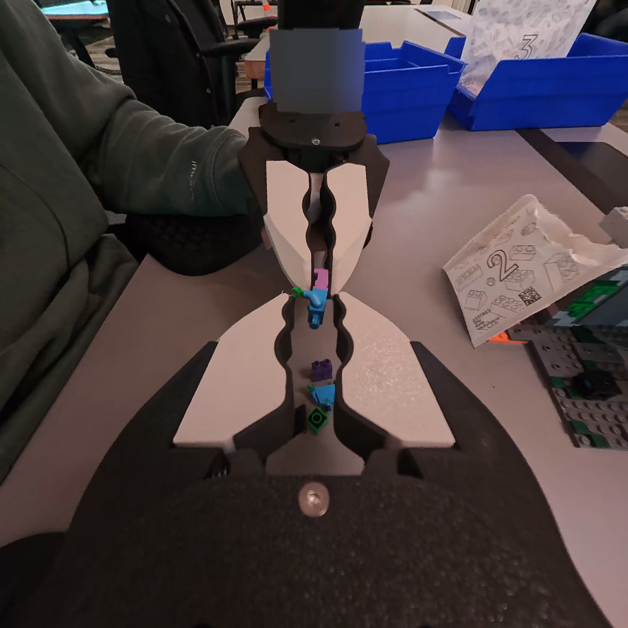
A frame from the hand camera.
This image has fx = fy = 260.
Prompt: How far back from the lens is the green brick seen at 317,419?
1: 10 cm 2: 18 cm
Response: 2: 18 cm

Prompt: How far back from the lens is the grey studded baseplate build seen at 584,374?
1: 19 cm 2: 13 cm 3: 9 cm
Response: 1: 19 cm

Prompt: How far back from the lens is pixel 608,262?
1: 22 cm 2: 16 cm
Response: 2: 16 cm

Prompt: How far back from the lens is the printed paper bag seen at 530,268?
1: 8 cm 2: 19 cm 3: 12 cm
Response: 2: 19 cm

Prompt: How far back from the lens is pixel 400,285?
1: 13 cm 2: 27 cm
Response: 2: 27 cm

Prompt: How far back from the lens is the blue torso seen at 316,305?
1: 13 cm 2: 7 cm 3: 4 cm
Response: 1: 13 cm

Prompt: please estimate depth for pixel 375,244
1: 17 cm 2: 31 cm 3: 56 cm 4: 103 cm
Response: 2: 31 cm

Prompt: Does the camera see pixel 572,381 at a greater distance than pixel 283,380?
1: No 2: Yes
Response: 2: Yes

